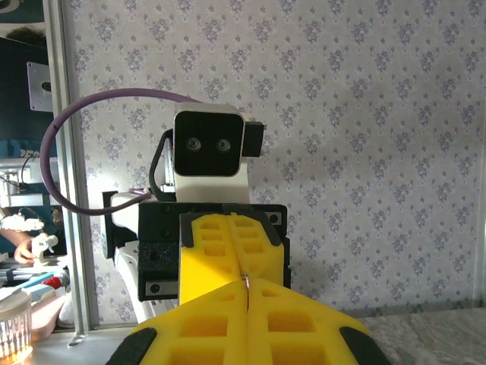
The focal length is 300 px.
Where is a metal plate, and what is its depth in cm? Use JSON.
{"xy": [38, 72], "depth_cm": 72.7}
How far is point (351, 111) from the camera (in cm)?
71.6
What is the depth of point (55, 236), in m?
1.04
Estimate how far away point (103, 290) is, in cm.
70.7
